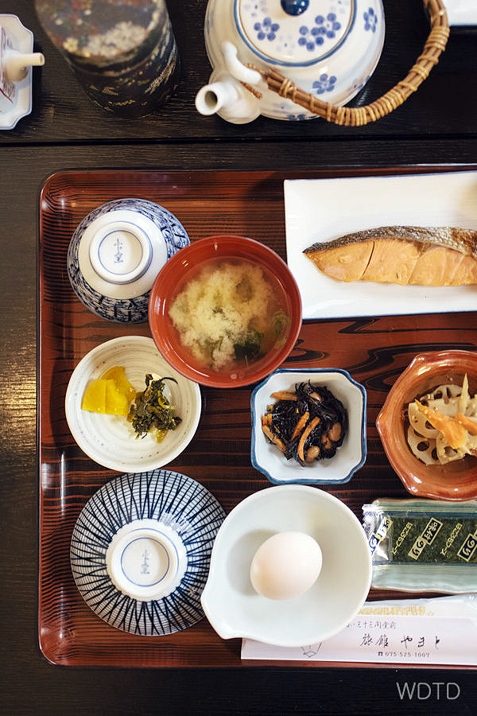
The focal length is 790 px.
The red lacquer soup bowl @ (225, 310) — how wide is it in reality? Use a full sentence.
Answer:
The true width of the red lacquer soup bowl @ (225, 310) is 11.6 centimetres.
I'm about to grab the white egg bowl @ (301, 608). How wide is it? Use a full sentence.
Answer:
The true width of the white egg bowl @ (301, 608) is 12.3 centimetres.
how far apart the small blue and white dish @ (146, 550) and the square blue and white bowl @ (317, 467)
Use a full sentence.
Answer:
Measured in 3D, the distance from the small blue and white dish @ (146, 550) to the square blue and white bowl @ (317, 467) is 14.3 centimetres.
